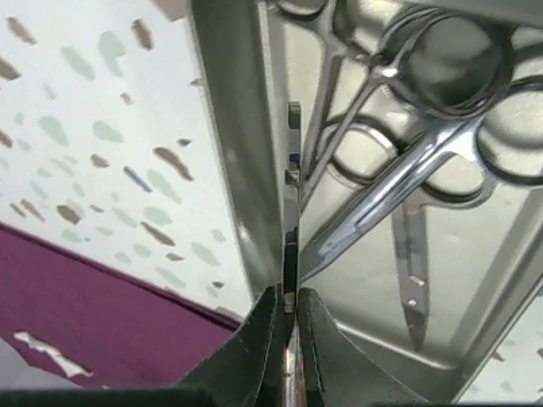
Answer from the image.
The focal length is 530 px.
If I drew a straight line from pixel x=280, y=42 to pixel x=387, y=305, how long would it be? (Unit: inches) around 5.1in
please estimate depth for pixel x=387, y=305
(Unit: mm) around 227mm
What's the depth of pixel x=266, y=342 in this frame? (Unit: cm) around 10.1cm
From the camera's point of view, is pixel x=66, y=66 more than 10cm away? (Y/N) Y
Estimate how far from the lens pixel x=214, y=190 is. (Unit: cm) around 21.8cm
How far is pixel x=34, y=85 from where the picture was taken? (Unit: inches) around 8.7in
